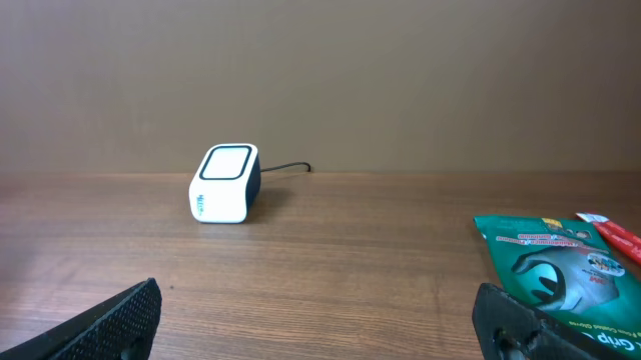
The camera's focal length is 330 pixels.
- Check whether the green packet at column 559, row 270 lies right of the TCP. Yes or no?
- Yes.
- How much more must the gripper move forward for its fingers to be level with the green packet at column 559, row 270? (Unit: centimeters)
- To be level with the green packet at column 559, row 270, the gripper must still advance 19.2 centimetres.
